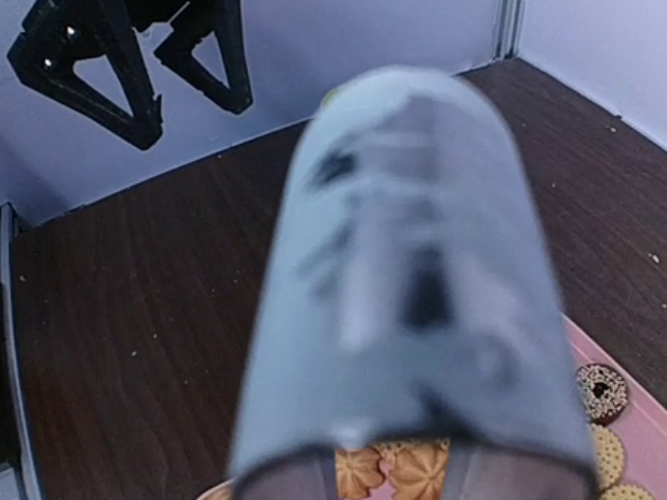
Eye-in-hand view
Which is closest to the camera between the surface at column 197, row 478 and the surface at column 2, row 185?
the surface at column 197, row 478
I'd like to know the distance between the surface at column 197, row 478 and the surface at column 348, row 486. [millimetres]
98 millimetres
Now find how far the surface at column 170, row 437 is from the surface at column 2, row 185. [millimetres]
369 millimetres
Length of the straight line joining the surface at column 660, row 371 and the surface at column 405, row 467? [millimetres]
211 millimetres
